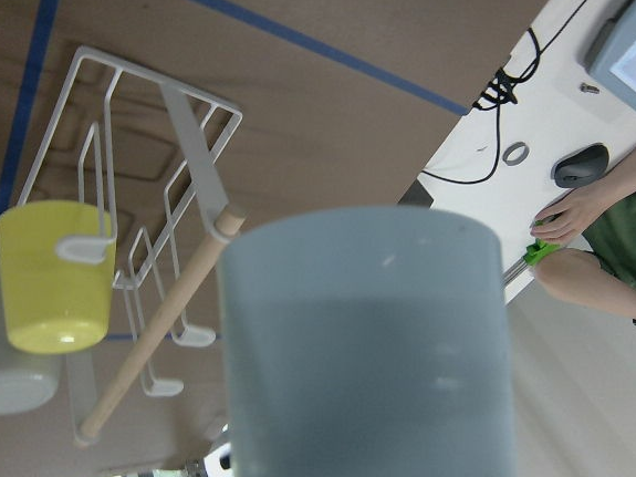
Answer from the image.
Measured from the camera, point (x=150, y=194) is 47.0 centimeters away.
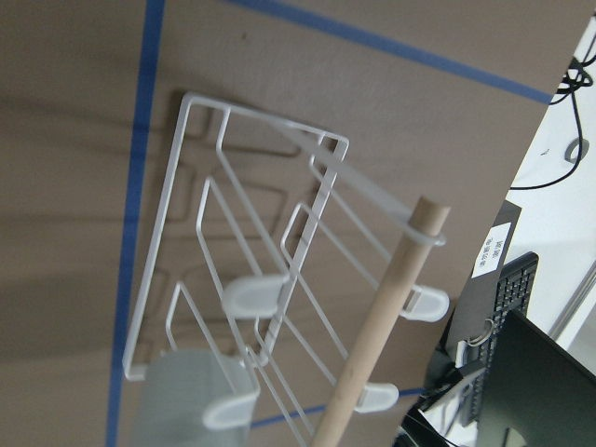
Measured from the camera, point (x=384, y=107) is 35.4 centimeters away.
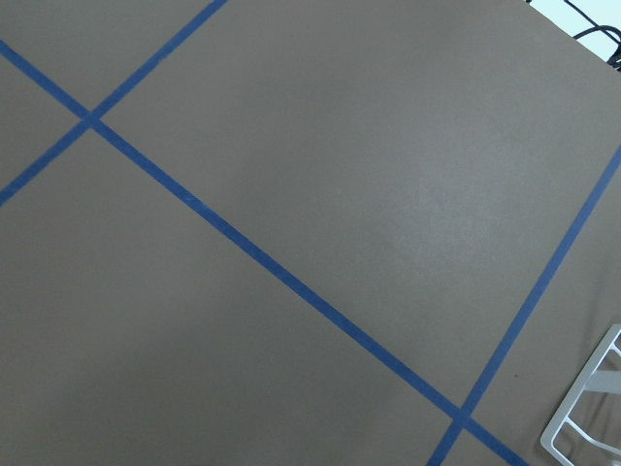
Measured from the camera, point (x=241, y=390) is 33.9 centimeters away.
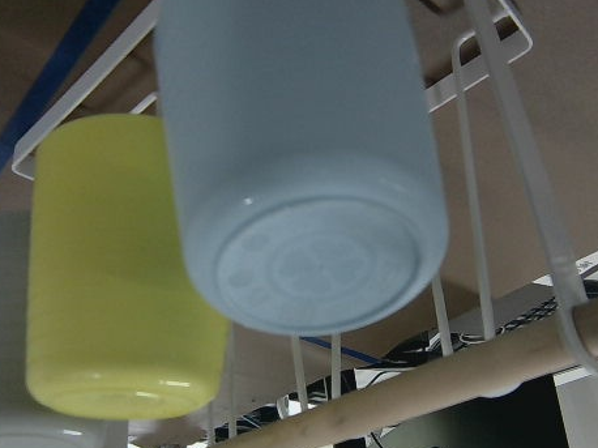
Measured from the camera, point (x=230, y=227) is 12.9 centimeters away.
